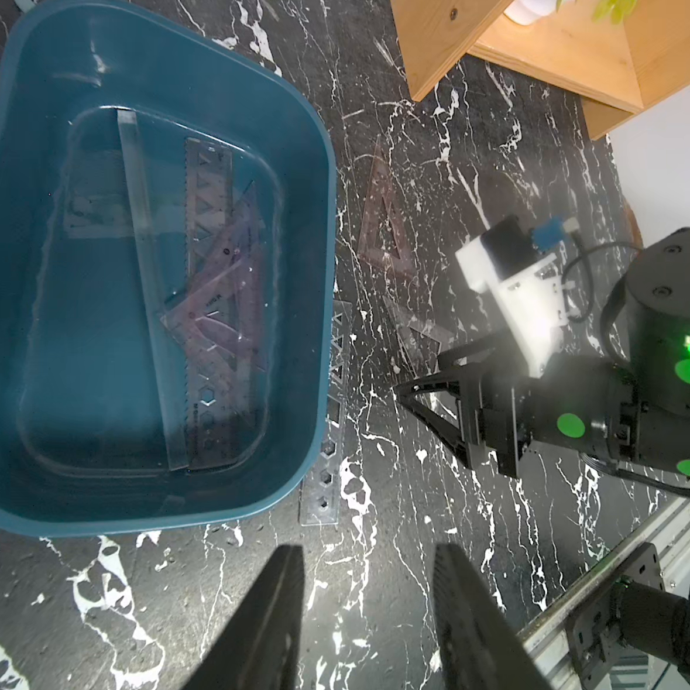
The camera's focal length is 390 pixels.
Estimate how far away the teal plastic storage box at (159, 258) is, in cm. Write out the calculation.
Actual size ~ 24.4 cm
Endpoints: (99, 534), (207, 40)
Apparent size = sqrt((207 - 99)**2 + (534 - 40)**2) = 506 px
Distance = focal length * actual size / apparent size = 390 * 24.4 / 506 = 18.8 cm
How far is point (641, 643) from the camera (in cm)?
42.1
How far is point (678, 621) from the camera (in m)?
0.397
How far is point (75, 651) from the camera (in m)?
0.207
